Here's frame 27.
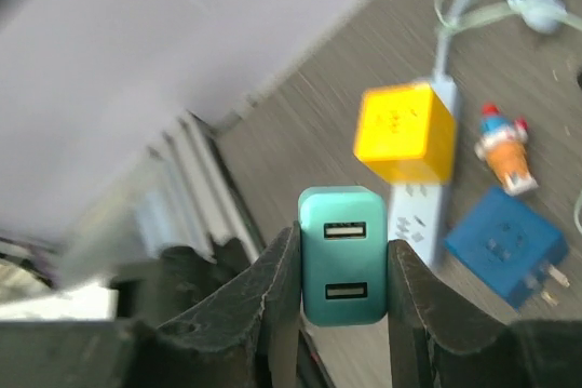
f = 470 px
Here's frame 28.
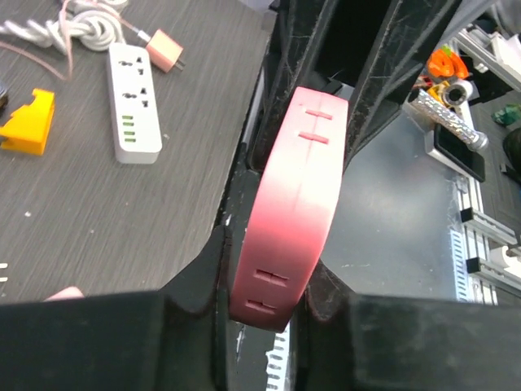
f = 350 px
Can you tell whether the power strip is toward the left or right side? left
